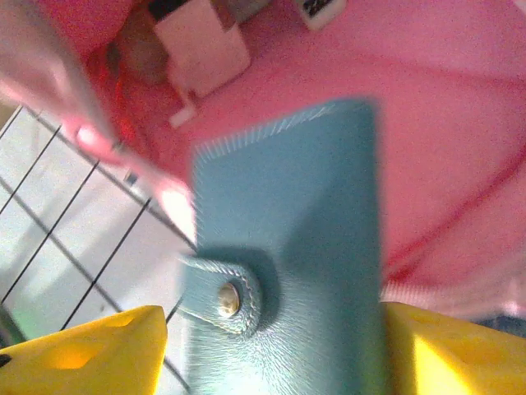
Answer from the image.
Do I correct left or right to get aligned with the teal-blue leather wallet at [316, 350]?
Right
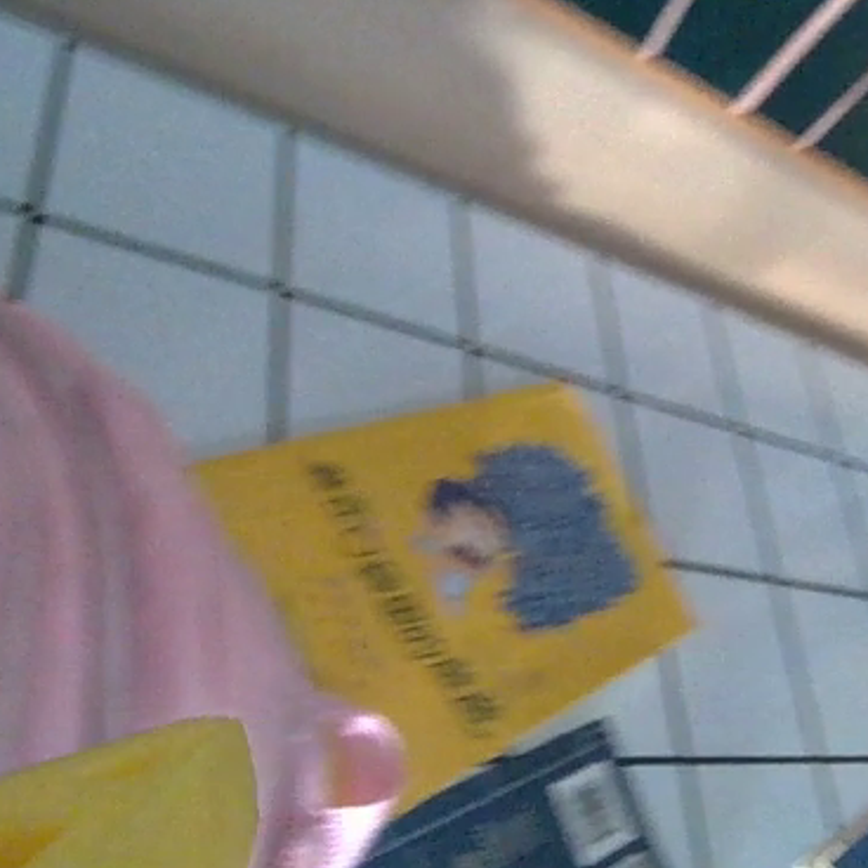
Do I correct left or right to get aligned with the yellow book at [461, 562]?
Left
